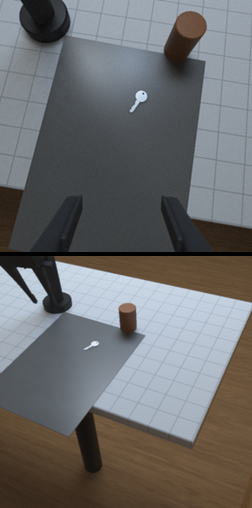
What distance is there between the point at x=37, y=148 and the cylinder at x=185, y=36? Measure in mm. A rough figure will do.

300 millimetres

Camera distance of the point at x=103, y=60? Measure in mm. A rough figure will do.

323 millimetres

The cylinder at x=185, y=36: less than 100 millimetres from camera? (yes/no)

no

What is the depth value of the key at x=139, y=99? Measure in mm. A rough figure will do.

311 millimetres

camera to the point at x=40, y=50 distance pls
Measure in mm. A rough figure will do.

321 millimetres

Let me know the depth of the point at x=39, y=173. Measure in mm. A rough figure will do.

286 millimetres

